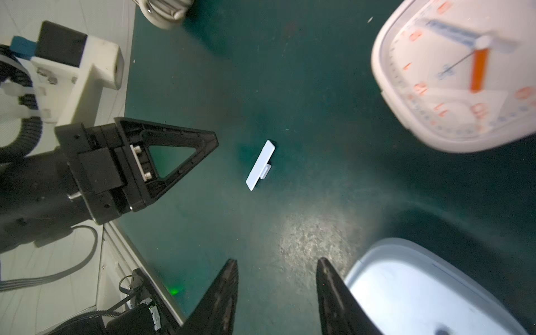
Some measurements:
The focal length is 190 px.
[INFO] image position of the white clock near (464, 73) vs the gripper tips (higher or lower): Higher.
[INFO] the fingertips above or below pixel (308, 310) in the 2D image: Above.
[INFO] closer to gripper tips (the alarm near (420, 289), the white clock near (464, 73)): The alarm.
